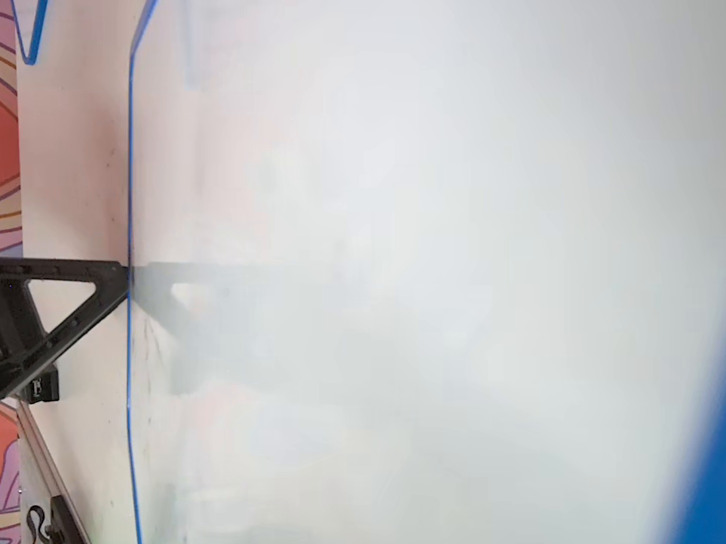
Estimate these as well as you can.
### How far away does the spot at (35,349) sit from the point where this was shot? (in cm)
Approximately 22.4 cm.

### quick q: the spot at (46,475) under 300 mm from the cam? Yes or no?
No

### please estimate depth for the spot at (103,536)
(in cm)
Its depth is about 36.8 cm.

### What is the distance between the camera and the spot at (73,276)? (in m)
Looks like 0.238 m.

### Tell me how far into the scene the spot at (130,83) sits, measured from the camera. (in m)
Close to 0.273 m.

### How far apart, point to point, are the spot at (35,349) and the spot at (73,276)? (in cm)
My estimate is 3.9 cm.

